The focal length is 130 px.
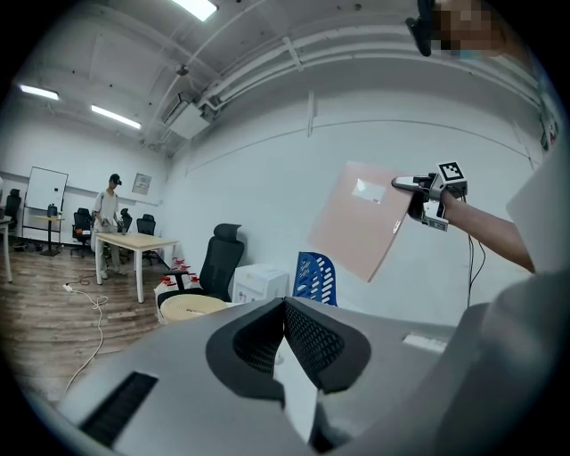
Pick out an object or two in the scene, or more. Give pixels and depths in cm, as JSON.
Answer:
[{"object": "folder", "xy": [362, 219], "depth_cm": 35.5}, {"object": "file holder", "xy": [314, 278], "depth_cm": 44.8}]

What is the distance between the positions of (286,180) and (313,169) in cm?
25.6

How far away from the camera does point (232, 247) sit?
46.56 inches

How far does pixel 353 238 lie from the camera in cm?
36.0

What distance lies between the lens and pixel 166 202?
3.01 meters

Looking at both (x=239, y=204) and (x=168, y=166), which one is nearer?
(x=239, y=204)

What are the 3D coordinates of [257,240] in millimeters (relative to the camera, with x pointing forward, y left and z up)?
(1267, 255, -122)

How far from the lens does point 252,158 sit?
4.708 feet

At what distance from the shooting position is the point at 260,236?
1.25 meters

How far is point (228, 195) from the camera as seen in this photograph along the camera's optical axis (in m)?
1.56

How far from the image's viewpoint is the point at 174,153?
317.0cm

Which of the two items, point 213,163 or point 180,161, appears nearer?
point 213,163

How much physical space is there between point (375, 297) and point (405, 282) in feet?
0.73

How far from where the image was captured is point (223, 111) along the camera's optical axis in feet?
6.65

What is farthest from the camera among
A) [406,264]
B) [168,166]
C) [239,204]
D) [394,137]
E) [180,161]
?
[168,166]

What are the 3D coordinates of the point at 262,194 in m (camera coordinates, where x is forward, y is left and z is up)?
(1.297, 0.219, 0.323)

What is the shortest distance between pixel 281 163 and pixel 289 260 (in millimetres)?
901

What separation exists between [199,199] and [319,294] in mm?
2204
